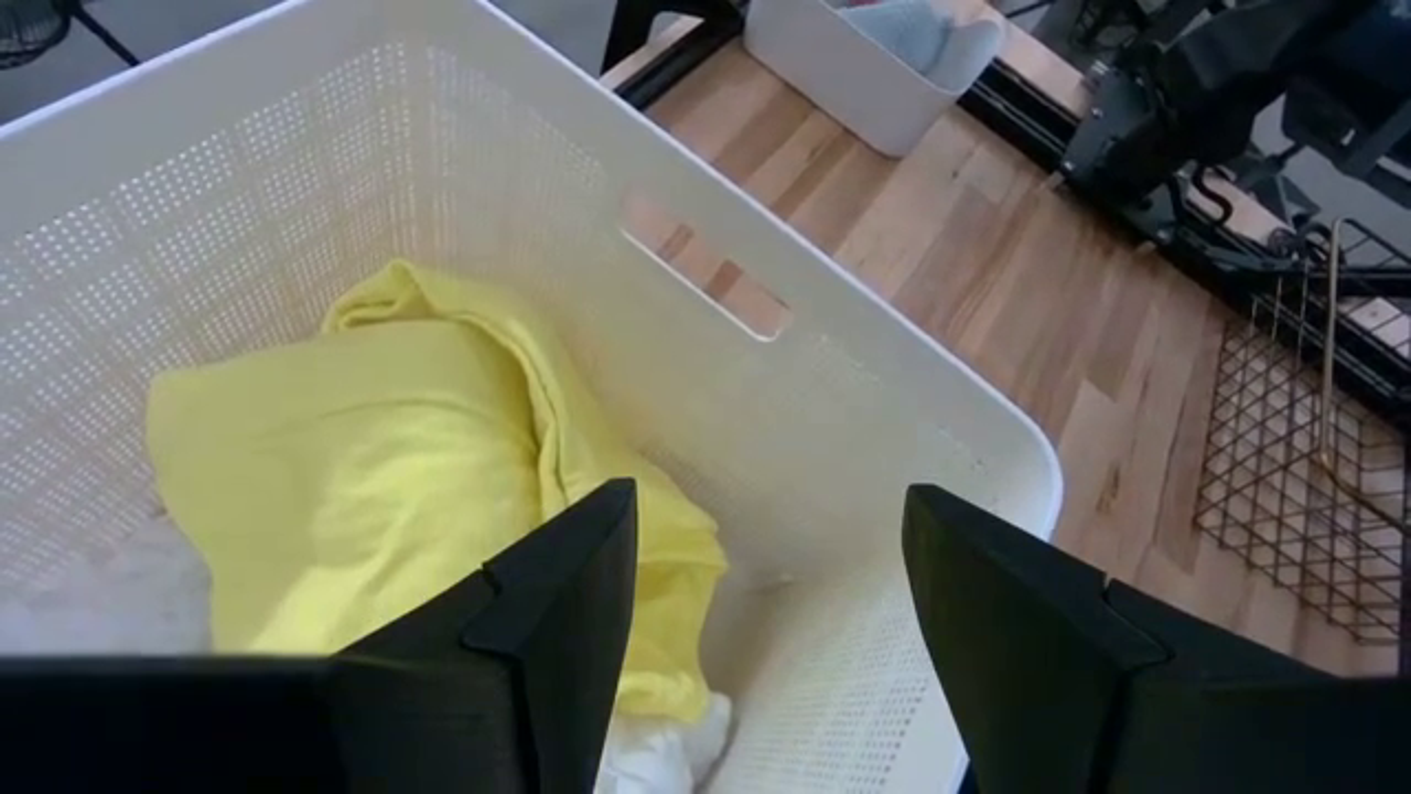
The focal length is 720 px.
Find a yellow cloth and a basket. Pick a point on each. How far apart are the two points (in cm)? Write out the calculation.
Yellow cloth: pixel (369, 451), depth ≈ 24.6 cm
Basket: pixel (360, 133), depth ≈ 28.2 cm
Gap across the image ≈ 12.6 cm
Depth gap = 28.2 − 24.6 = 3.6 cm
Distance = √(gap across the image² + depth gap²) = √(12.6² + 3.6²) = 13.1 cm
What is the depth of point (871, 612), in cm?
28.7
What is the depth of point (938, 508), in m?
0.094
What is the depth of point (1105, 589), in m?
0.071
